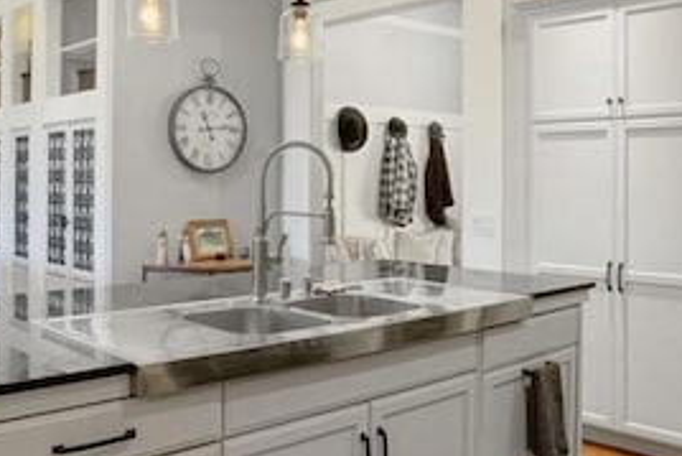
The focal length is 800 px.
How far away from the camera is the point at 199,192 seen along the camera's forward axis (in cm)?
545

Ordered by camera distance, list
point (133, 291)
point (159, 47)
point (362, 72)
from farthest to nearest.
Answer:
point (362, 72)
point (159, 47)
point (133, 291)

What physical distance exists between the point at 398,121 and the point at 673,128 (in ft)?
9.55

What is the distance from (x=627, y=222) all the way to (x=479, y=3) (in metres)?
1.53

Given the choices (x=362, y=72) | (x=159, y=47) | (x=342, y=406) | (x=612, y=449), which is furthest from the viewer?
(x=362, y=72)

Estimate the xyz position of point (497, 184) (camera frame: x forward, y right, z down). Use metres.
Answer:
(4.42, 0.88, -0.25)

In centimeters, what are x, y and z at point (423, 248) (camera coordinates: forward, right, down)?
(632, 66, 15)

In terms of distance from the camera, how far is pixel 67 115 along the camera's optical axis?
5.58 meters

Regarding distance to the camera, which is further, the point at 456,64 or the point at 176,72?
the point at 456,64

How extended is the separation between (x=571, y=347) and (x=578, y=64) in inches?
63.7

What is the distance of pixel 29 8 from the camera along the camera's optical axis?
20.3ft

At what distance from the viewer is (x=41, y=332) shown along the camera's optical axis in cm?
203

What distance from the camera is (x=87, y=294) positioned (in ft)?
8.56

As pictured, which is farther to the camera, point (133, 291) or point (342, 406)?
point (133, 291)

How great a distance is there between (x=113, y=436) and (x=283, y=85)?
14.0 feet

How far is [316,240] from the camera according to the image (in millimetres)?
5336

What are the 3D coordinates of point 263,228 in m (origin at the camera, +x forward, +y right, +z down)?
(2.47, -0.24, 0.00)

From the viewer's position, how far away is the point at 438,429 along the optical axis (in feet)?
7.88

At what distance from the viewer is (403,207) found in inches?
243

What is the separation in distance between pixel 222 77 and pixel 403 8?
1367 mm

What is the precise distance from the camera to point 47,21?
19.3 feet

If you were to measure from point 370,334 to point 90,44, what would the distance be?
428cm

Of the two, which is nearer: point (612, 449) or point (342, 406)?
point (342, 406)
